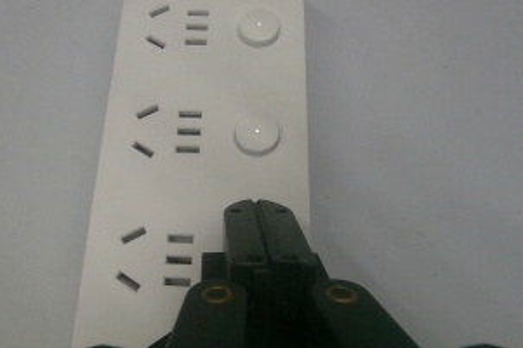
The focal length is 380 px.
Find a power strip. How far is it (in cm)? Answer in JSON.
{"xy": [204, 145], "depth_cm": 9.5}
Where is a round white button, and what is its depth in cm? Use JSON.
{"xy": [258, 23], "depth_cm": 12.6}
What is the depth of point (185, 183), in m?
0.093
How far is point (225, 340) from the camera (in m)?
0.063
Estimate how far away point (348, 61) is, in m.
0.165
